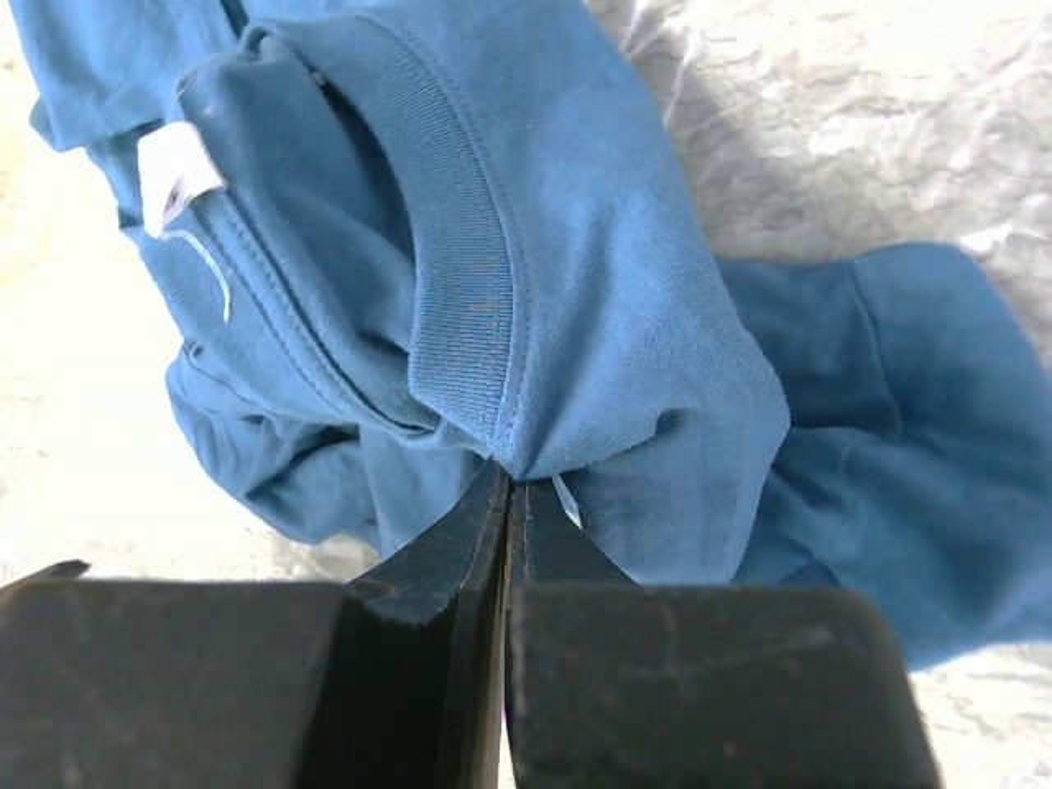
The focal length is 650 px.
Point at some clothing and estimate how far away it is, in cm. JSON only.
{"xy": [451, 239], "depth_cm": 13.7}
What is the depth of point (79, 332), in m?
0.376
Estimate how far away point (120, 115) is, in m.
0.258
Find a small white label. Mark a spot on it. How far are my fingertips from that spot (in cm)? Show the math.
Where the fingertips would meet: at (515, 471), depth ~ 14.9 cm
Small white label: at (176, 168), depth ~ 12.8 cm
Forward = object depth - fingertip depth = 12.8 - 14.9 = -2.1 cm
Right of the fingertips ~ -6.7 cm
Down from the fingertips ~ -6.3 cm
Distance = sqrt(forward**2 + right**2 + down**2) = sqrt((-2.1)**2 + (-6.7)**2 + (-6.3)**2) = 9.4 cm
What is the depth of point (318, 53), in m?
0.145
